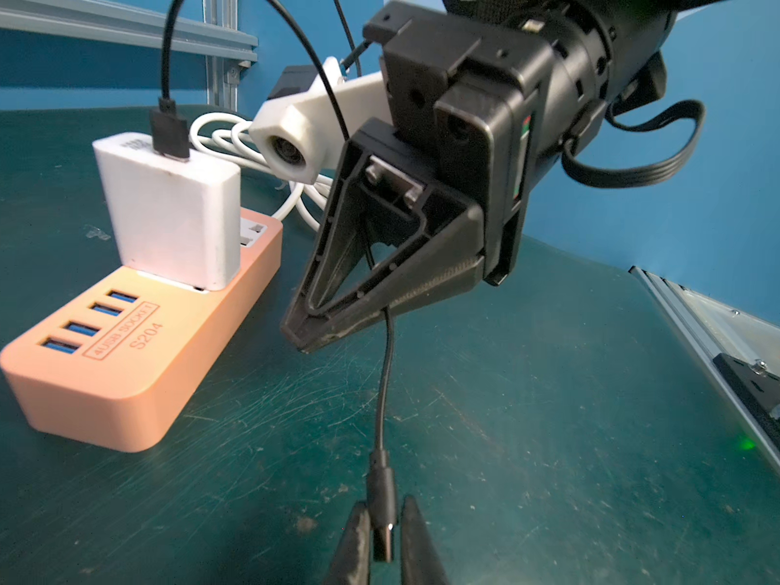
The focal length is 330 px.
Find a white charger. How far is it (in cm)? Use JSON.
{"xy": [174, 202], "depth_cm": 13.0}
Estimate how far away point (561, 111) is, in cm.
10.6
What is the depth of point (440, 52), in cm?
9.0
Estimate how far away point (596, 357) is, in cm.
27.1
